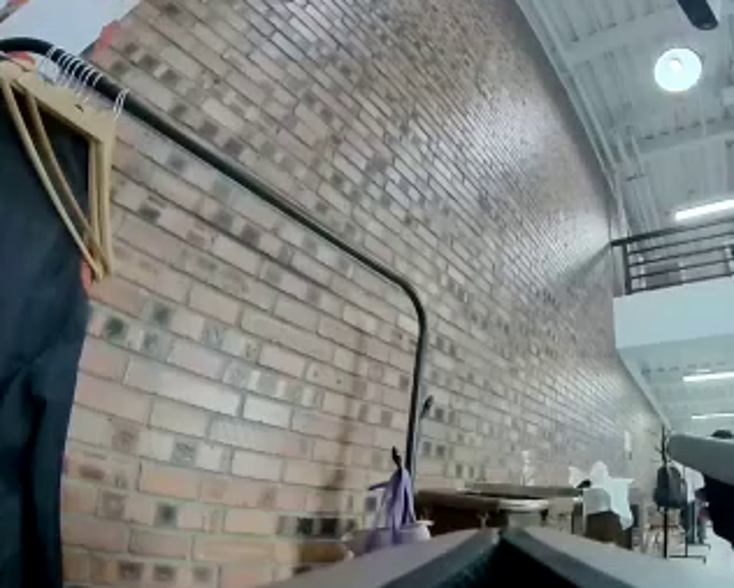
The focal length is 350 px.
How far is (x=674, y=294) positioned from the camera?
2985 mm

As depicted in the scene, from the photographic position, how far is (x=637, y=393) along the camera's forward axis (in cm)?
382.5

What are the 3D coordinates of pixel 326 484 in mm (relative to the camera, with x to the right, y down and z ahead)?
(-128, 475, 850)

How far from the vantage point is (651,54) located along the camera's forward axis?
3304 mm

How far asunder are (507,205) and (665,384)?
4245 millimetres

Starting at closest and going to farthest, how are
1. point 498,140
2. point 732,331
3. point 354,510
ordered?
point 354,510, point 498,140, point 732,331

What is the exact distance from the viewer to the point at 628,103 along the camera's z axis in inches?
155.70

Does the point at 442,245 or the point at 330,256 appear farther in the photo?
the point at 442,245

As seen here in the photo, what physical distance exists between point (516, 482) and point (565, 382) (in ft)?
3.101

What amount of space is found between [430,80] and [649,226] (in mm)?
5673

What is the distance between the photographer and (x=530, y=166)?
2279 mm

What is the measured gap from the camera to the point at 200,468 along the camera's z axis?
27.39 inches

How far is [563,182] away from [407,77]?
2.081m

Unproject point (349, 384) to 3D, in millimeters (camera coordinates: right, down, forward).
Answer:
(-54, 246, 978)

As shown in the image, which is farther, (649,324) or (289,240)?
(649,324)

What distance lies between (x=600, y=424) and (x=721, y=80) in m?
5.168

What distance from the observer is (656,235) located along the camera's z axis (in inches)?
142.19

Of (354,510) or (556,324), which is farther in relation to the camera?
(556,324)

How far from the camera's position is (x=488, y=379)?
142.0 centimetres

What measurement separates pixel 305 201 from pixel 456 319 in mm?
710

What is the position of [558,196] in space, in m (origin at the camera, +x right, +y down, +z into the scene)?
(1.526, -0.881, 2.629)

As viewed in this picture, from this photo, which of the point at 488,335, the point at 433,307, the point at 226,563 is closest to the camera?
the point at 226,563

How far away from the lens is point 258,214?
93.0 cm
